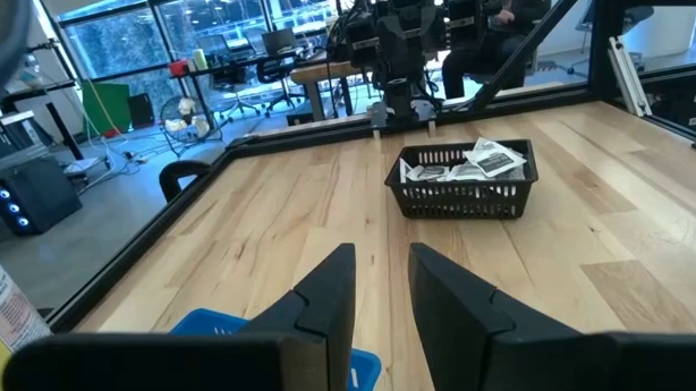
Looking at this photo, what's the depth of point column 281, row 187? Around 0.615 m
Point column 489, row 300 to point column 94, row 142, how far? Around 5.978 m
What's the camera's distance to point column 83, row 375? Around 0.036 m
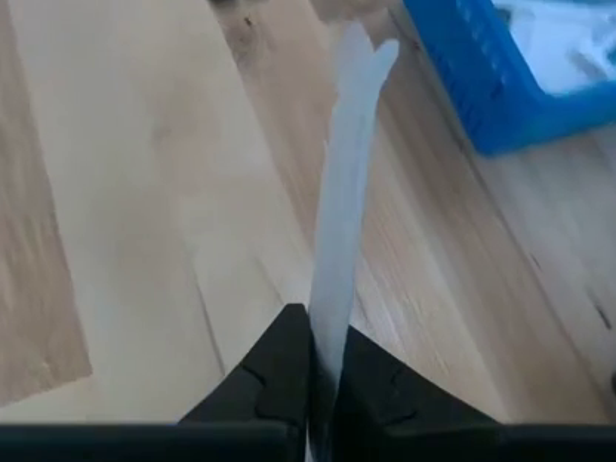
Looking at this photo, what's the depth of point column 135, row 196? Around 0.178 m
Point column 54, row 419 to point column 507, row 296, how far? Around 0.157 m
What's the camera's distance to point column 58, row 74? Around 0.193 m
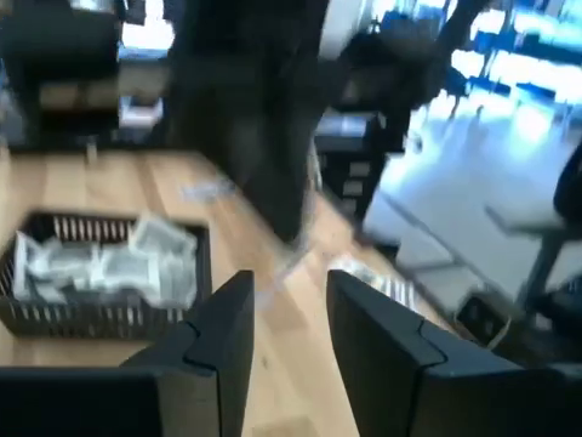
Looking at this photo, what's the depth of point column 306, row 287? Around 0.413 m
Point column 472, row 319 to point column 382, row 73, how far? Around 0.280 m
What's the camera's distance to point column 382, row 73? Around 0.197 m
